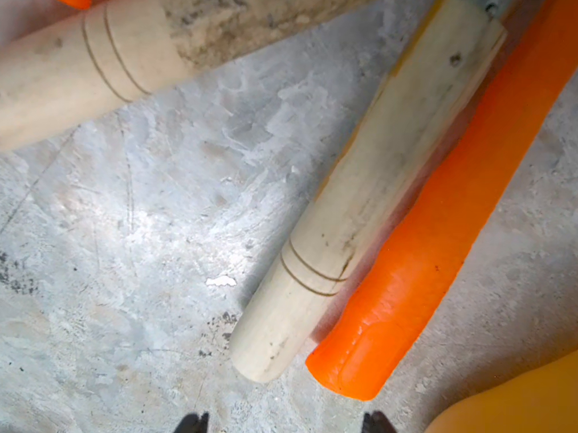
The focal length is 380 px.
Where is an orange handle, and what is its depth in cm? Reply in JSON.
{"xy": [393, 303], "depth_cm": 12.9}
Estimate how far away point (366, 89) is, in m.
0.117
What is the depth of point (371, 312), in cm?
13.2
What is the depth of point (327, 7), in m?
0.093
